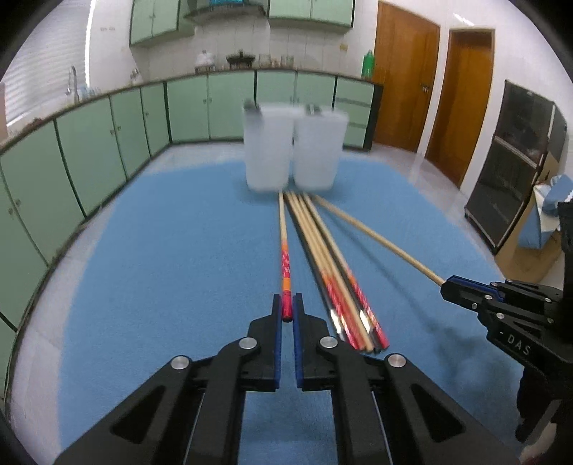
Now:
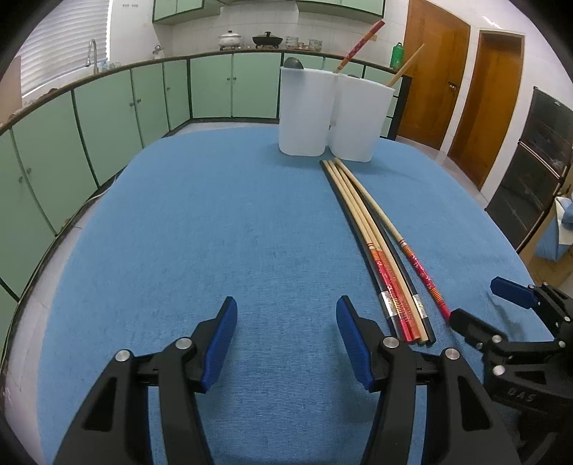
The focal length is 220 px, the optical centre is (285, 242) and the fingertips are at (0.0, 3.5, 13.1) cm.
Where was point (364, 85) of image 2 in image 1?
[319, 121]
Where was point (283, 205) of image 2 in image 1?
[250, 240]
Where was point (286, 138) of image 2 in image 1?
[252, 173]
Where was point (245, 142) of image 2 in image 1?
[218, 179]
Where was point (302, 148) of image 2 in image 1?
[267, 181]
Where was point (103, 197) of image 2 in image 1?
[91, 229]
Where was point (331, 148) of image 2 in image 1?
[295, 179]
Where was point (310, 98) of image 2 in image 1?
[270, 138]
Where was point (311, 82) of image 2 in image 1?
[270, 125]
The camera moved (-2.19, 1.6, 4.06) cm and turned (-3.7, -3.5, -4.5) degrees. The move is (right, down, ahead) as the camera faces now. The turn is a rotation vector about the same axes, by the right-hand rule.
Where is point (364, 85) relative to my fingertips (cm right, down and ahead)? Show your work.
In image 1: (319, 121)
Lens distortion: too large to triangulate
Depth ≈ 19.8 cm
Right of the camera ≈ 9.3 cm
Down from the camera ≈ -18.6 cm
From the fingertips = (right, down, depth) - fingertips = (9.3, -18.6, 19.8) - (0.0, 3.5, 13.1) = (9.3, -22.1, 6.7) cm
Would the fingertips close on that exact spot? no
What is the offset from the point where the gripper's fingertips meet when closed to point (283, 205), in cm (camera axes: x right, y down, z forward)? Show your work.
In image 1: (250, 240)
Lens distortion: small
Without the rotation = (250, 240) rotated by (3.7, 3.5, 4.5) degrees = (264, 224)
Parallax in x = 264 - 283 = -19 px
Pixels from centre = 264 - 285 = -21 px
Depth = (focal length × move right - pixels from centre × move ahead) / parallax = (220 × (-2.19) - (-21) × 4.06) / (-19) = (-481.8 - (-85.26)) / (-19) = -396.54 / (-19) = 20.9 cm
Right of the camera = (x - centre x) × depth / focal length = (283 - 285) × 20.9 / 220 = -0.2 cm
Down from the camera = (y - centre y) × depth / focal length = (205 - 242) × 20.9 / 220 = -3.5 cm
From the fingertips = (right, down, depth) - fingertips = (-0.2, -3.5, 20.9) - (0.0, 3.5, 13.1) = (-0.2, -7.0, 7.8) cm
Would the fingertips close on that exact spot? no
